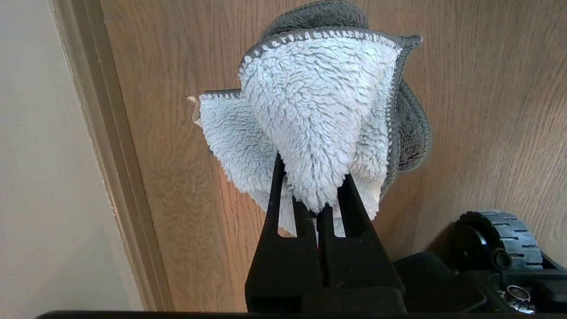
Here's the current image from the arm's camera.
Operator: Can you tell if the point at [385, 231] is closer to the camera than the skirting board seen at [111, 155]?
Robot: No.
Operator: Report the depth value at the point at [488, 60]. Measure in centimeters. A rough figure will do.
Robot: About 42 cm.
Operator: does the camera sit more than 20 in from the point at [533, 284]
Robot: No.
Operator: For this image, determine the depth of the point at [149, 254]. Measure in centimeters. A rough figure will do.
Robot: About 57 cm.
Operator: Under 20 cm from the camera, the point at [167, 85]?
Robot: No.
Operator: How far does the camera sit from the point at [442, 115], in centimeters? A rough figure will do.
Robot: About 45 cm.
